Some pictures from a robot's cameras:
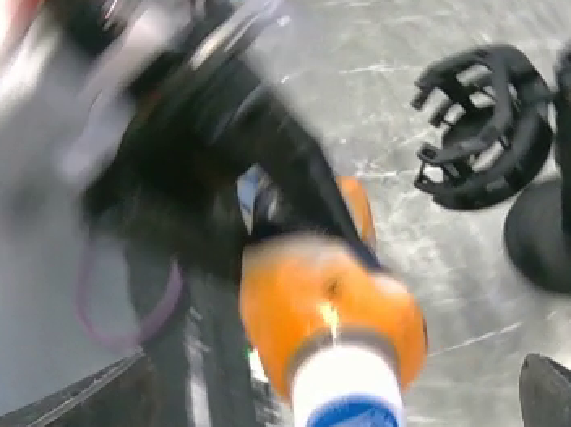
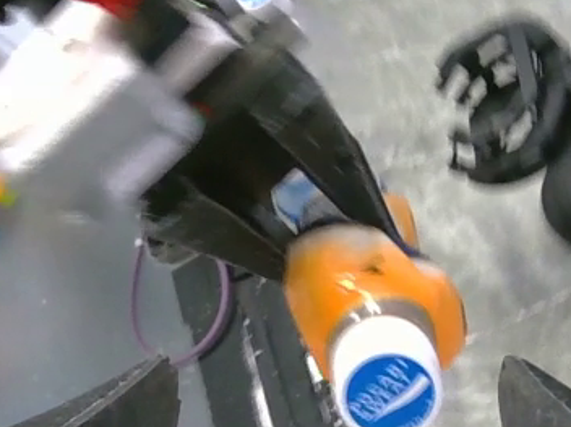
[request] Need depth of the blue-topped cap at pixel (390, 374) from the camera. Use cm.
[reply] The depth is 17.1 cm.
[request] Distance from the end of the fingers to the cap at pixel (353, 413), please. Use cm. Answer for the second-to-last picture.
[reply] About 2.0 cm straight-line.
